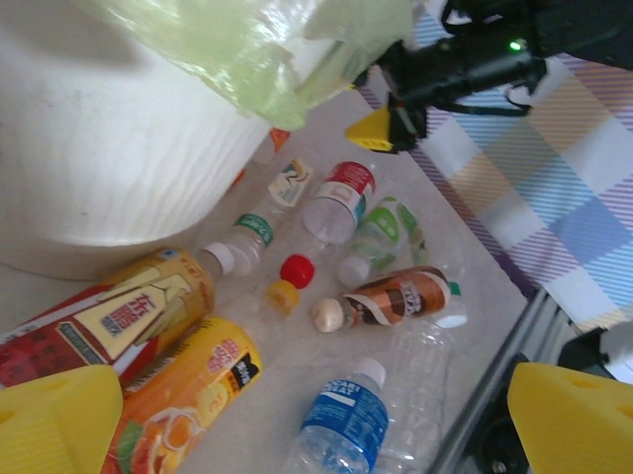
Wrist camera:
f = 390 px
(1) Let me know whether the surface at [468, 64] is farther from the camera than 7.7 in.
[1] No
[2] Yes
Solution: [2]
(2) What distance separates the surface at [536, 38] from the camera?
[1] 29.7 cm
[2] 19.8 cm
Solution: [1]
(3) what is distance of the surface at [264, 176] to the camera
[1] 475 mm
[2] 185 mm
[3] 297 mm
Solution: [1]
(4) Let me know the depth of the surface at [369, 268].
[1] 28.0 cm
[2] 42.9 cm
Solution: [2]
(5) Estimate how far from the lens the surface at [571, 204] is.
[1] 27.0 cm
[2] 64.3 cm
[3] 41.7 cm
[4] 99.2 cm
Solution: [2]
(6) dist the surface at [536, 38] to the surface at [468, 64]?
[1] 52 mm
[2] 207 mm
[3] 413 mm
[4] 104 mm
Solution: [1]
